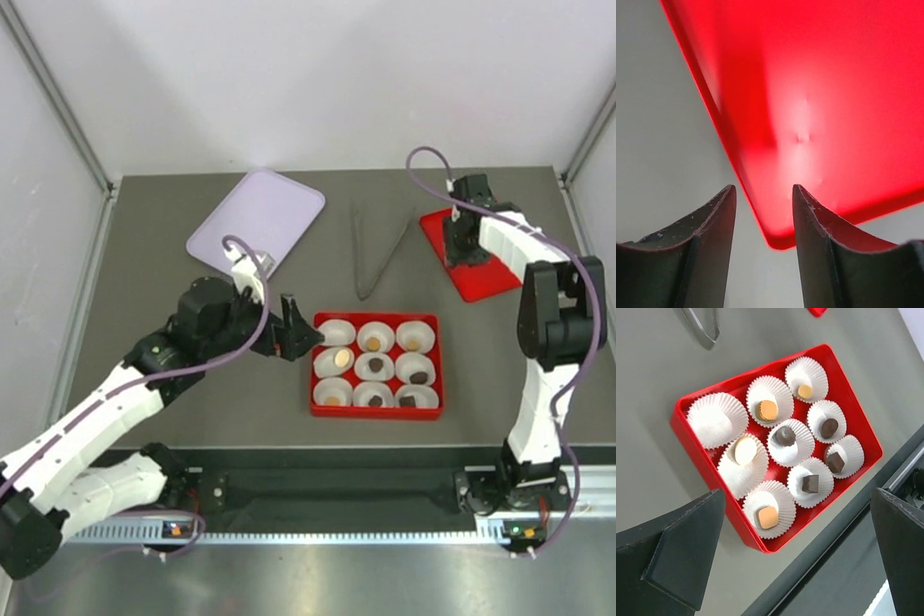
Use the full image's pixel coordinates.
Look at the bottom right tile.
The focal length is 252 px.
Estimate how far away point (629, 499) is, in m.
0.271
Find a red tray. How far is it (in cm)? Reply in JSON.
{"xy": [704, 468], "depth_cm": 28.7}
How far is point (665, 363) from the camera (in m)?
0.310
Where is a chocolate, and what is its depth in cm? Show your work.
Location: (784, 434)
Edge pixels: (784, 426), (784, 446)
Apparent size = 446 - 426 = 20 px
Real size ≈ 2.9 cm
Distance from the camera = focal length × real size / apparent size = 252 × 2.9 / 20 = 36.5 cm
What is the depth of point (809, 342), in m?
0.440
